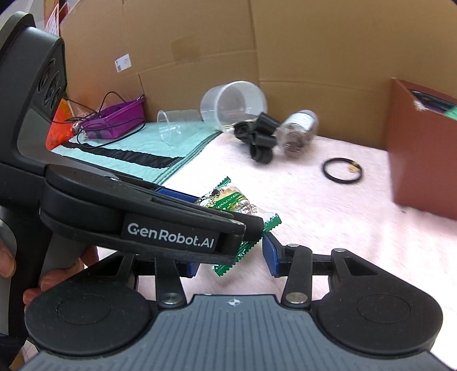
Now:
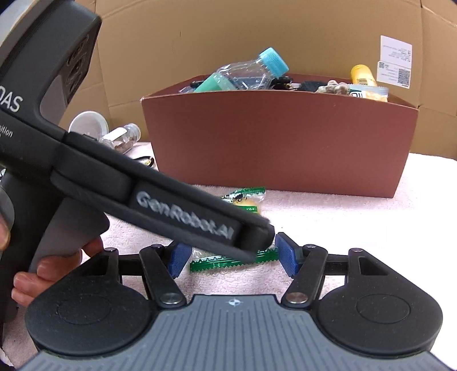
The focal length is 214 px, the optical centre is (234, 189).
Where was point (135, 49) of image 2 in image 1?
[307, 25]
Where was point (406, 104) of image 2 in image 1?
out of view
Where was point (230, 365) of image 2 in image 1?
on the gripper
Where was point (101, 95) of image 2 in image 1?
[245, 69]
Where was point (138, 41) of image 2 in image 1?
[312, 16]
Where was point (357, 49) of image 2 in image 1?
out of view
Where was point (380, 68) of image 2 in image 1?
out of view
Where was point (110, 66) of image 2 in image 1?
[264, 36]
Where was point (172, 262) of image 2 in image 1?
on the gripper
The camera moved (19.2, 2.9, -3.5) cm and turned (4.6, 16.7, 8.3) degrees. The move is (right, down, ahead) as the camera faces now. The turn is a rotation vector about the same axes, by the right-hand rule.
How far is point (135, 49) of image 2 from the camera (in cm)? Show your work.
Match in image 1: (307, 25)
Lens distortion: too large to triangulate
Depth ≈ 31.9 cm
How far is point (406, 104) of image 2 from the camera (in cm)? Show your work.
Match in image 1: out of view, so can't triangulate
Depth ≈ 15.7 cm
